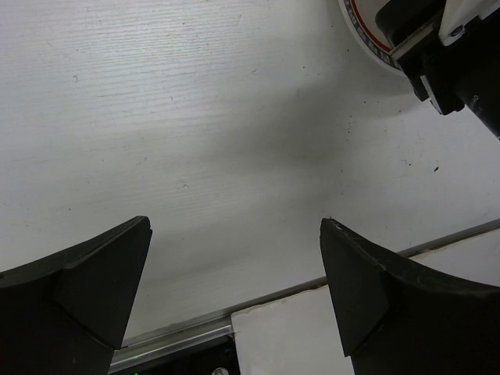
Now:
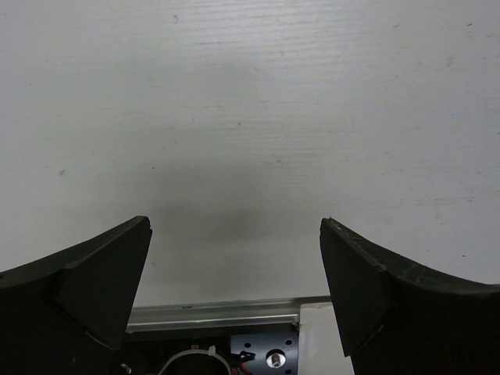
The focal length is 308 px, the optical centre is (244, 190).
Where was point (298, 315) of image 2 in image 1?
[231, 325]
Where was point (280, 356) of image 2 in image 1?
[223, 370]
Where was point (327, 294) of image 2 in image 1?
[252, 297]
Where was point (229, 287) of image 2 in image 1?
[161, 313]
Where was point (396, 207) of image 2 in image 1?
[289, 208]
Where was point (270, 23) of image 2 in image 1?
[158, 76]
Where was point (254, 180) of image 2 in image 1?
[166, 205]
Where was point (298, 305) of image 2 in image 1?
[229, 315]
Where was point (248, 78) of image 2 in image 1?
[147, 120]
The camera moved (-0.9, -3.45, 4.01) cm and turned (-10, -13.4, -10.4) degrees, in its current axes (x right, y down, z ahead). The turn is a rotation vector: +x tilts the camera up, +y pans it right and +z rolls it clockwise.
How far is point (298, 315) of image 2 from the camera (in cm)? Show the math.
Match in image 1: (231, 325)
Lens distortion: small
Corrected for the turn = (231, 325) rotated by (10, 13.4, 10.4) degrees = (284, 268)
Disparity in y = 268 - 315 = -47 px
Pixels from centre = 268 - 190 = 78 px
Depth = (focal length × move down - pixels from centre × move ahead) / disparity = (308 × (-3.45) - 78 × 4.01) / (-47) = (-1062.6 - 312.78) / (-47) = -1375.38 / (-47) = 29.3 cm
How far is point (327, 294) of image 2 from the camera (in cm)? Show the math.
Match in image 1: (252, 297)
Lens distortion: small
Corrected for the turn = (252, 297) rotated by (10, 13.4, 10.4) degrees = (309, 248)
Disparity in y = 248 - 294 = -46 px
Pixels from centre = 248 - 190 = 58 px
Depth = (focal length × move down - pixels from centre × move ahead) / disparity = (308 × (-3.45) - 58 × 4.01) / (-46) = (-1062.6 - 232.58) / (-46) = -1295.18 / (-46) = 28.2 cm
